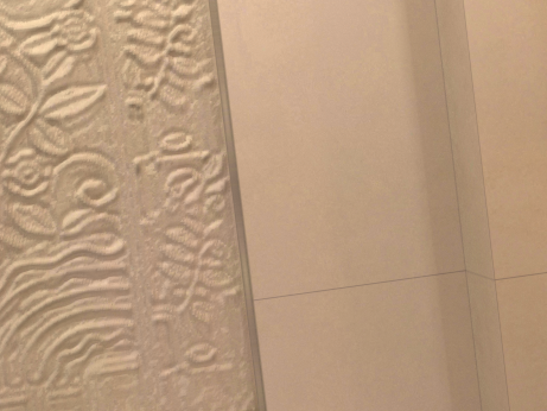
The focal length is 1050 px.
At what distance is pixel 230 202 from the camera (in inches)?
80.0

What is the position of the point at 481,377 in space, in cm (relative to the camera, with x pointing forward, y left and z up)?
(209, -40, -33)

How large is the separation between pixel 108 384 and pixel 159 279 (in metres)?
0.22

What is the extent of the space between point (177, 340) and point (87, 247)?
0.25 meters

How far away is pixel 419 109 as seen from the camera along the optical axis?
2054 millimetres

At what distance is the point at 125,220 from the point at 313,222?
1.19 ft

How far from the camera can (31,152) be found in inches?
77.4

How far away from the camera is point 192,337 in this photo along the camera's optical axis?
6.68 ft

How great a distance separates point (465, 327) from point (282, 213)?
0.43 metres

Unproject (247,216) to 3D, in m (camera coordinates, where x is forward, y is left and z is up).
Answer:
(2.01, 0.05, -0.02)

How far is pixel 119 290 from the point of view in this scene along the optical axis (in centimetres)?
200

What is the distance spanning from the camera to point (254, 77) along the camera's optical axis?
6.56 ft

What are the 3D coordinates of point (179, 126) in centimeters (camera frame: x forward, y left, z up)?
(201, 18, 15)

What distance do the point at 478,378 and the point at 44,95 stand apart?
3.30 feet

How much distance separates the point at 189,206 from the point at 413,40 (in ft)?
1.77

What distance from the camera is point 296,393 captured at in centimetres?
205

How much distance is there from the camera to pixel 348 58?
2026mm

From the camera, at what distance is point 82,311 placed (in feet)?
6.54
